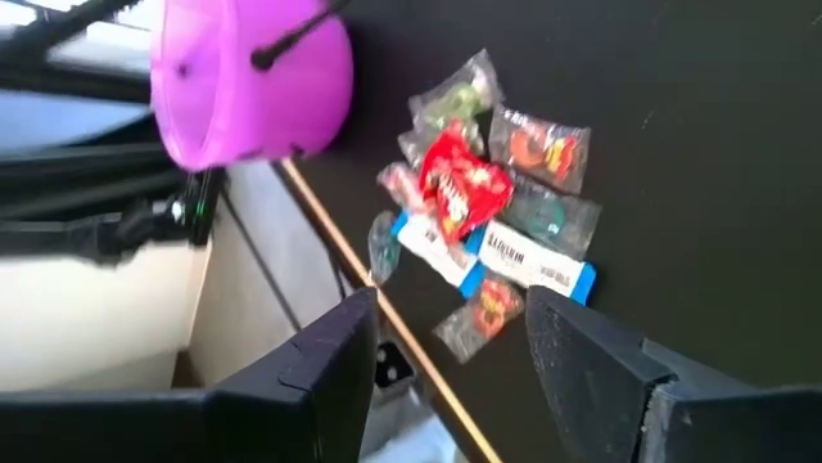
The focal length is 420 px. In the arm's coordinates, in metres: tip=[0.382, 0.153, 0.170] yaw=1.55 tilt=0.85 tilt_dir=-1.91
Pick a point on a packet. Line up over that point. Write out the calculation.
Packet: at (534, 145)
Going straight down, the gripper lands at: (669, 240)
Gap right in the picture ≈ -0.080 m
Gap up in the picture ≈ 0.054 m
Picture right, in the arm's axes = (cos(yaw), sin(yaw)) = (cos(1.55), sin(1.55)) = (0.021, 1.000)
Picture up, in the arm's axes = (-sin(yaw), cos(yaw)) = (-1.000, 0.021)
Move = gap right * picture right + gap up * picture up = -0.080 * (0.021, 1.000) + 0.054 * (-1.000, 0.021) = (-0.056, -0.079) m
Goal = tip + move = (0.382, 0.153) + (-0.056, -0.079) = (0.326, 0.074) m
Distance to move = sqrt((-0.056)^2 + (-0.079)^2) = 0.097 m
Lined up already (within 0.02 m)? 0.097 >= 0.02, so no
